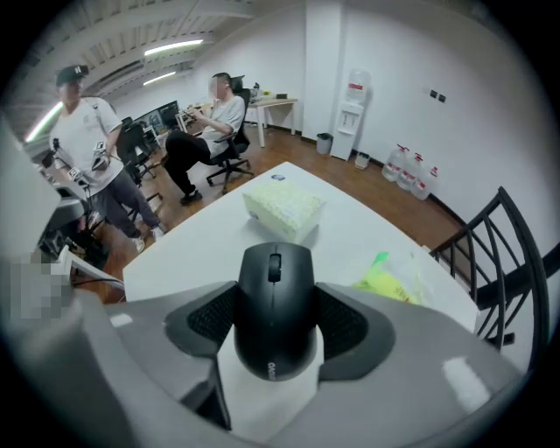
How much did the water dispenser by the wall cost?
Can't tell from the photo.

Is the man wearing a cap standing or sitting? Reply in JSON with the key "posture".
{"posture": "standing"}

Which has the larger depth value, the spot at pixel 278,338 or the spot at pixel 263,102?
Comparing the spot at pixel 263,102 and the spot at pixel 278,338, the more distant object is the spot at pixel 263,102.

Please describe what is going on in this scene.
A gripper holds a dark object over a white table in an office, with a pale green patterned pack and a bright yellow-green item in clear plastic also on the table. Two people are in the background, and a water dispenser stands against the far wall with large bottles on the floor nearby.

